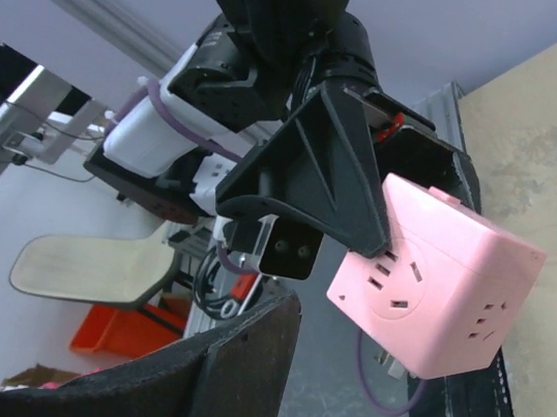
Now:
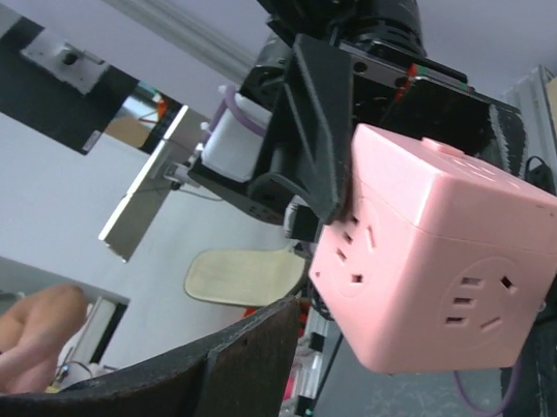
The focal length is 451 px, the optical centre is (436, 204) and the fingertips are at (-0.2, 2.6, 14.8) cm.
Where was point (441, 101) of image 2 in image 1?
[417, 146]
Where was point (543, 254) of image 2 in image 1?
[524, 285]
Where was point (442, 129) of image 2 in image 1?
[409, 167]
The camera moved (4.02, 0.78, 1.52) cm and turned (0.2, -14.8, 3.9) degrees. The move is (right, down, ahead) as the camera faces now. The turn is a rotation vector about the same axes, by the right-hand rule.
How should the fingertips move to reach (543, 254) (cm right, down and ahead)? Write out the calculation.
Match in image 1: (524, 285)
Lens distortion: small
Without the rotation = (524, 285) rotated by (-0.2, 14.8, -3.9) degrees = (661, 283)
Parallax in x = 661 − 543 = 118 px
Pixels from centre = 661 − 436 = 225 px
Depth = (focal length × move right − pixels from centre × move ahead) / parallax = (451 × 4.02 − 225 × 1.52) / 118 = (1813.02 − 342) / 118 = 1471.02 / 118 = 12.5 cm
Right of the camera = (x − centre x) × depth / focal length = (543 − 436) × 12.5 / 451 = 3.0 cm
Down from the camera = (y − centre y) × depth / focal length = (254 − 204) × 12.5 / 451 = 1.4 cm
From the fingertips = (right, down, depth) − fingertips = (3.0, 1.4, 12.5) − (-0.2, 2.6, 14.8) = (3.2, -1.2, -2.3) cm
If I closed now, would that point be between the fingertips? no
